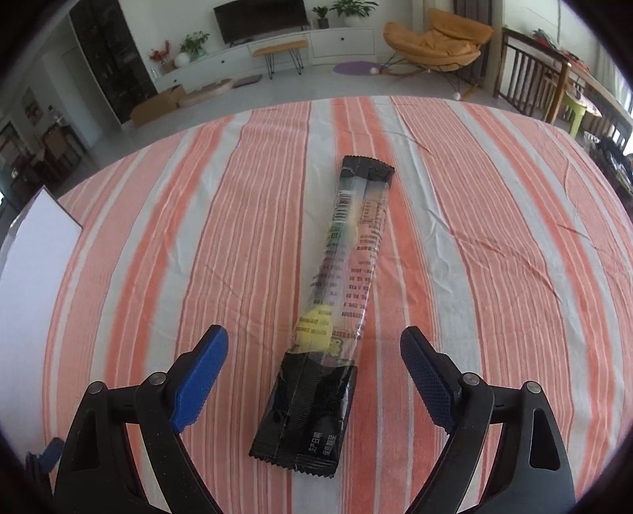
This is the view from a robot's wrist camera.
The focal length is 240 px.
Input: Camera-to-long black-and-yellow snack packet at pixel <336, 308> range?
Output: About 0.114 metres.
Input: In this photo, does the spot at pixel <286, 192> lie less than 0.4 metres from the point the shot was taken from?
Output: Yes.
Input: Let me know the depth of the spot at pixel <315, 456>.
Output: About 0.078 metres.
